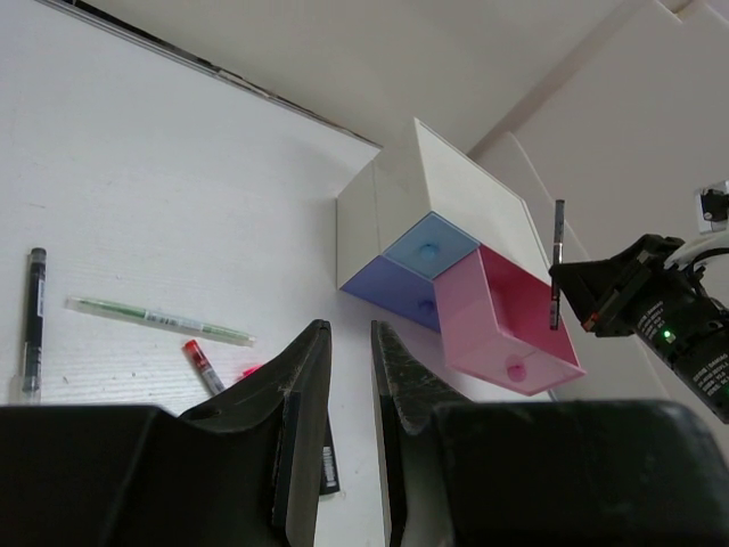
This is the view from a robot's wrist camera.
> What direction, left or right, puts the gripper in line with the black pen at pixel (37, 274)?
left
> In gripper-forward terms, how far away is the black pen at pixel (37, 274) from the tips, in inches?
The black pen at pixel (37, 274): 4.8in.
